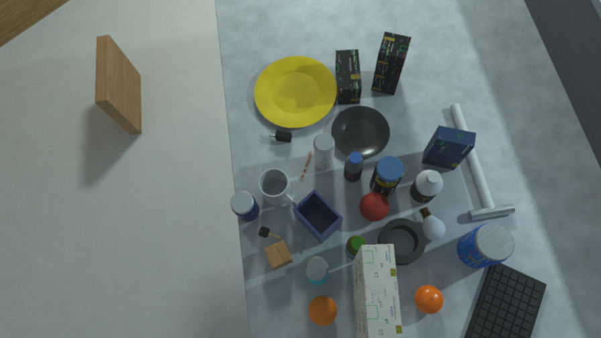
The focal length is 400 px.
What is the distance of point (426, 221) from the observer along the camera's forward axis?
98.5 centimetres

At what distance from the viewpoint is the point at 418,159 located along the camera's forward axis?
108.7 centimetres

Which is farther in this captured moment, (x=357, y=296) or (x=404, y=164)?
(x=404, y=164)

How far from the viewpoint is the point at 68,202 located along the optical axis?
2086 mm

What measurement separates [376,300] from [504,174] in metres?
0.593

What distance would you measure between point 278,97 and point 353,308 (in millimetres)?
621

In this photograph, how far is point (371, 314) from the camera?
2.241ft

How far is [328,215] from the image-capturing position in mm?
1046

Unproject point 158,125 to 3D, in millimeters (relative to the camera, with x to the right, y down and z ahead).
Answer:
(-793, -245, 2212)

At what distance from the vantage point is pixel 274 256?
96.8 centimetres

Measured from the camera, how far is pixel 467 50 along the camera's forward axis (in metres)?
1.196

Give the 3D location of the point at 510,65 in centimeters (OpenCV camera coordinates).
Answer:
(61.9, -30.6, 116.9)

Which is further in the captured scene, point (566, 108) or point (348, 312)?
point (566, 108)

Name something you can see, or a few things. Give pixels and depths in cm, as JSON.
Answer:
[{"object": "key", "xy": [266, 233], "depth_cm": 104.0}, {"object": "can", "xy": [316, 270], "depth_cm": 87.2}, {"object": "bottle", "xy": [426, 187], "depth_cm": 94.6}]

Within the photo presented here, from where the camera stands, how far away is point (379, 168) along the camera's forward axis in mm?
932

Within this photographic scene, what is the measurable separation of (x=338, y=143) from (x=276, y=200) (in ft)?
0.789

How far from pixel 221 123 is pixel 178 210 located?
0.527 m

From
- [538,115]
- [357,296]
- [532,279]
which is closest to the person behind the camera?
[357,296]
